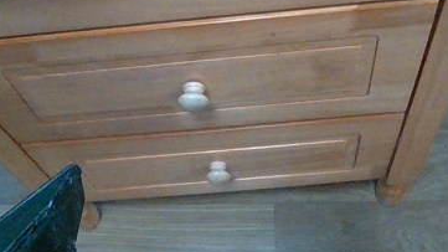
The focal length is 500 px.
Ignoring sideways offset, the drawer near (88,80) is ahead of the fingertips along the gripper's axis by 10.5 inches.
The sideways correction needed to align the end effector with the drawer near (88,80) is 5.1 inches to the left.
